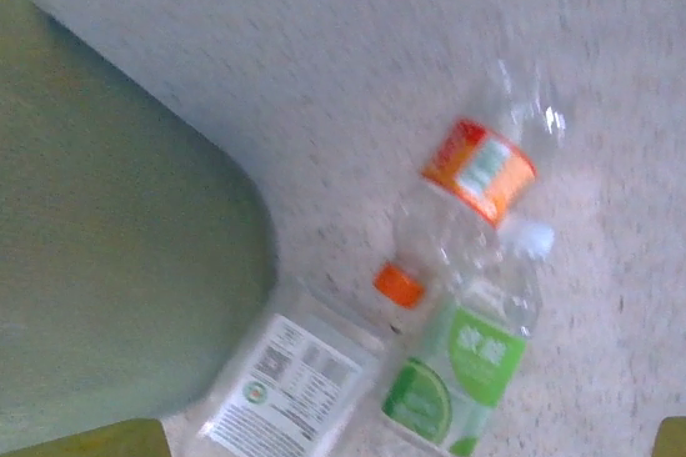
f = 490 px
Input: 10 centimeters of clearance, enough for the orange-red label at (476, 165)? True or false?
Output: True.
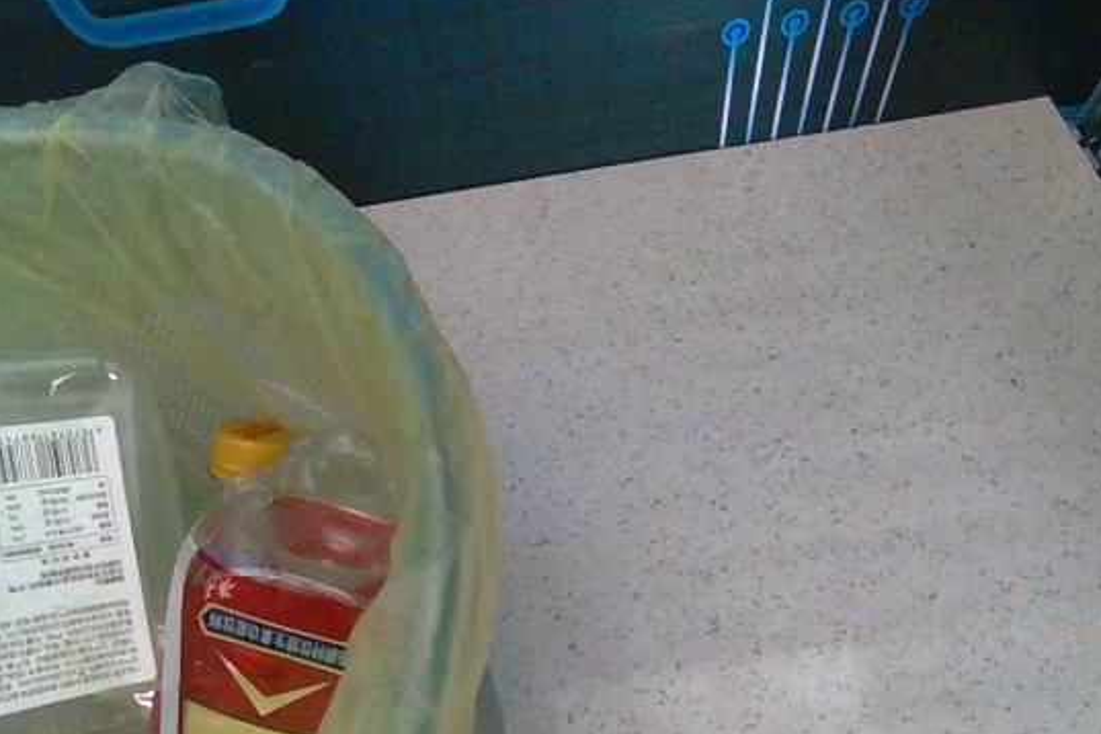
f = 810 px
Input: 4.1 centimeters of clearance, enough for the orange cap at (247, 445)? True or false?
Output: True.
